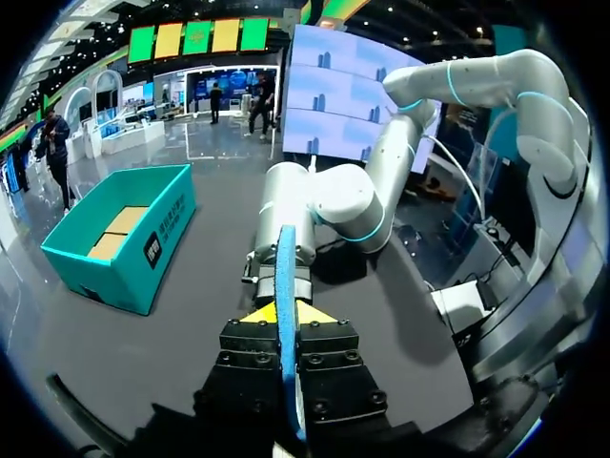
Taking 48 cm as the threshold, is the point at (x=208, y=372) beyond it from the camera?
No.

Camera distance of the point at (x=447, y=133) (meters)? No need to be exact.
Roughly 3.89 m.

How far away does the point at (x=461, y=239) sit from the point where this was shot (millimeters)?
Roughly 1740 mm.

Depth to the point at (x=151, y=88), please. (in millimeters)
Roughly 4149 mm.

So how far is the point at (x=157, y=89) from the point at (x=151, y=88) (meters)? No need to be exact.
Roughly 0.32 m.

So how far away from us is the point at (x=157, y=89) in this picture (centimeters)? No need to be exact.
Roughly 443 cm.

